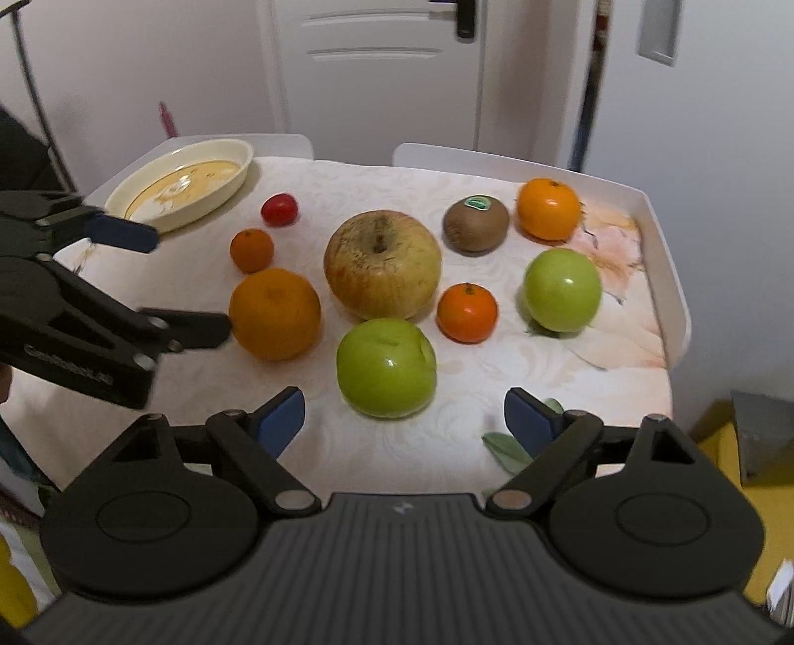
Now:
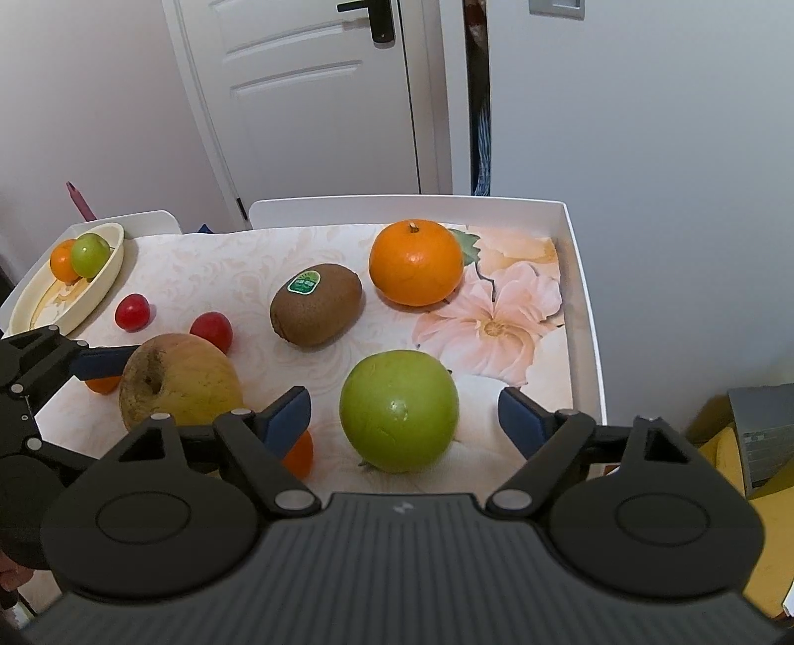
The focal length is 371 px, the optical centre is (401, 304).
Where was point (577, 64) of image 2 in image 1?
[662, 97]
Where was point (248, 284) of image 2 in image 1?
[400, 205]
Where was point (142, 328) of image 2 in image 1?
[288, 225]
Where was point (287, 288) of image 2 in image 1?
[464, 204]
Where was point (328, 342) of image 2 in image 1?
[484, 252]
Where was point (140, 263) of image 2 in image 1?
[266, 177]
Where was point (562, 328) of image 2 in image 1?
[643, 273]
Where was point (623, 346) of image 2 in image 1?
hidden
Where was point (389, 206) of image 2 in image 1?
[520, 168]
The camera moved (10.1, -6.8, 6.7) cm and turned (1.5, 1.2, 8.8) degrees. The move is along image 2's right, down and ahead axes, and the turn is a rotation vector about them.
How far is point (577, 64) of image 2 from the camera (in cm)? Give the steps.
Match in image 1: (662, 97)
Lens distortion: too large to triangulate
Estimated depth ≈ 23.1 cm
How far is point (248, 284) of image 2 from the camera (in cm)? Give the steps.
Match in image 1: (400, 205)
Lens distortion: too large to triangulate
Estimated depth ≈ 28.4 cm
